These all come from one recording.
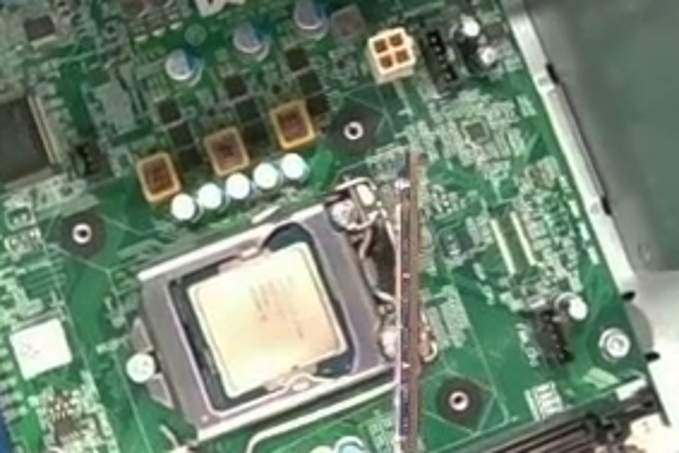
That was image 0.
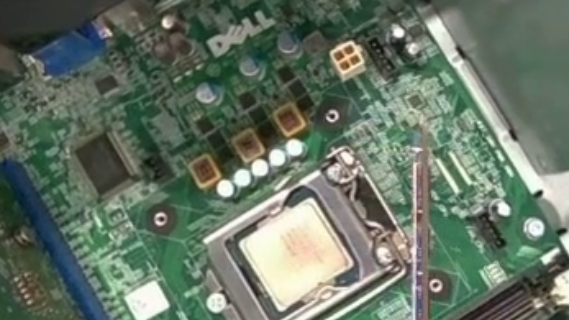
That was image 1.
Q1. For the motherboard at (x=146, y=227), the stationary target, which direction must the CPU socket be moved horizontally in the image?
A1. left

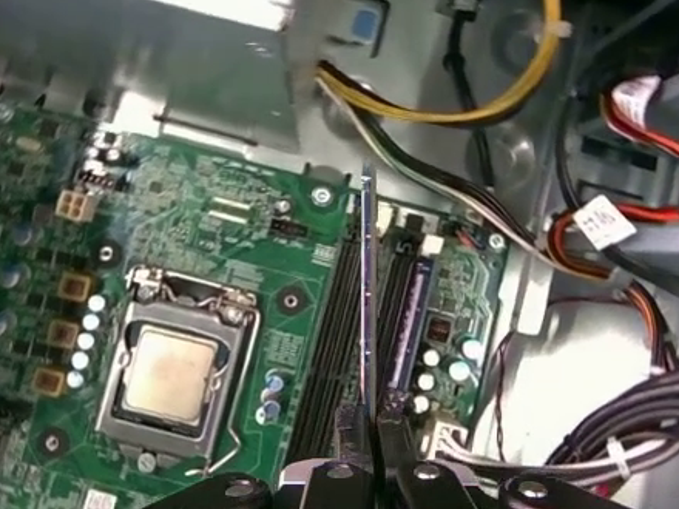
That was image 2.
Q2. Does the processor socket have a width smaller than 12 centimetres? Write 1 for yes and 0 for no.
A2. 1

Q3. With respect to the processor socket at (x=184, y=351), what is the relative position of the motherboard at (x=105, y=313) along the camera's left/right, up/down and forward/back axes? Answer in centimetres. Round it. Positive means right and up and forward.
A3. -3, +1, +0

